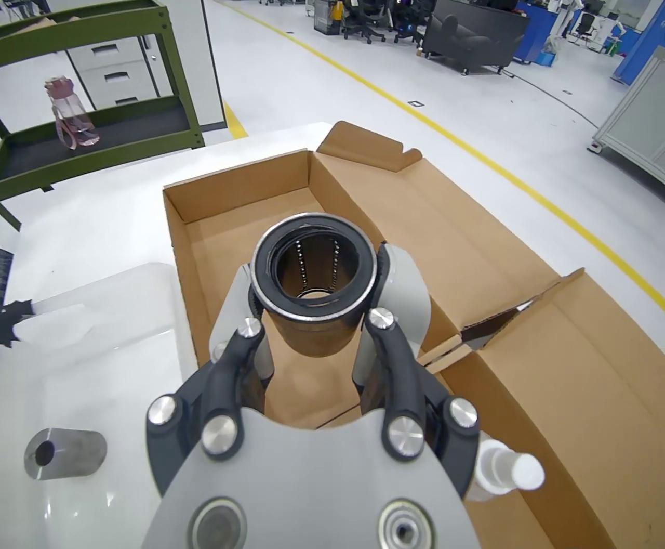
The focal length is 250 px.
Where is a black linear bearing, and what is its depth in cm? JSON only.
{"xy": [311, 323], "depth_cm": 9.6}
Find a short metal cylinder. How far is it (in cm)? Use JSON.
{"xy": [65, 453], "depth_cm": 17.2}
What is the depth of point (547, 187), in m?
1.564
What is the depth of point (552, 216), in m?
1.377
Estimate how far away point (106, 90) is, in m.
1.361
